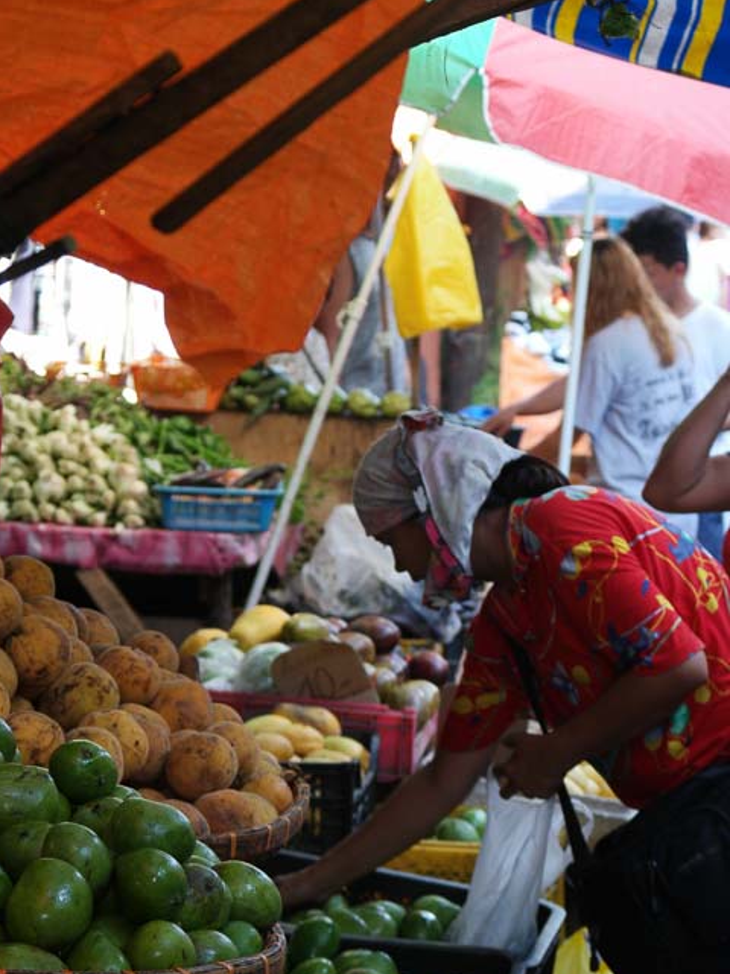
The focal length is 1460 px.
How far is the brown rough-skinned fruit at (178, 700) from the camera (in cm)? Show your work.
Edge pixels: (151, 706), (212, 706)
True size ≈ 12.6 cm
Size in pixels = 212 - 151 = 61 px
Depth = focal length * true size / size in pixels = 1460 * 12.6 / 61 = 301.6 cm
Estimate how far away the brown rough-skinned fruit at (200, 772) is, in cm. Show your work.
Edge pixels: (163, 767), (238, 767)
True size ≈ 14.5 cm
Size in pixels = 238 - 163 = 75 px
Depth = focal length * true size / size in pixels = 1460 * 14.5 / 75 = 282.3 cm
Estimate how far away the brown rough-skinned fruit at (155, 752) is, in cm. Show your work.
Edge pixels: (143, 706), (151, 784)
True size ≈ 15.2 cm
Size in pixels = sqrt((151 - 143)^2 + (784 - 706)^2) = 78 px
Depth = focal length * true size / size in pixels = 1460 * 15.2 / 78 = 284.5 cm
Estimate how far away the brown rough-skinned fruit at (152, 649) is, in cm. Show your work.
Edge pixels: (132, 637), (178, 669)
True size ≈ 12.9 cm
Size in pixels = sqrt((178 - 132)^2 + (669 - 637)^2) = 56 px
Depth = focal length * true size / size in pixels = 1460 * 12.9 / 56 = 336.3 cm
